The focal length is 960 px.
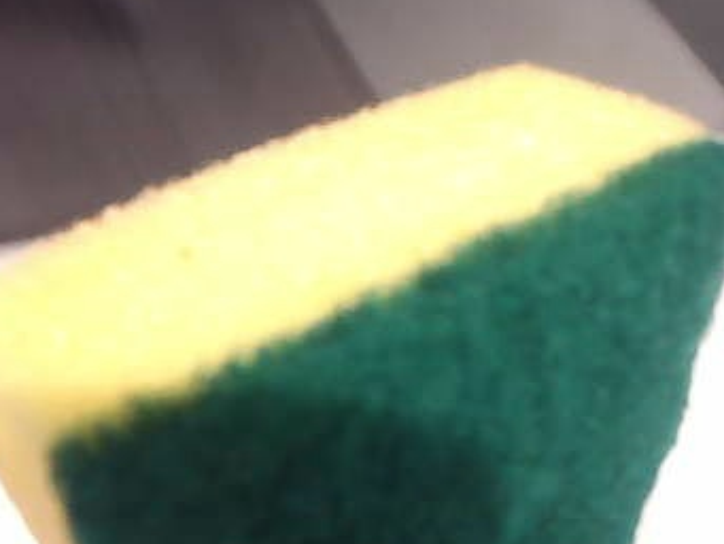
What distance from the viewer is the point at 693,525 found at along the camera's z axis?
48.2cm

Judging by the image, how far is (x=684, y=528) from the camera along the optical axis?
0.480 meters

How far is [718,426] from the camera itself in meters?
0.530

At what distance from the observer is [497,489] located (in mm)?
81

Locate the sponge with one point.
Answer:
(383, 460)

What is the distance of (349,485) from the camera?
0.074 m
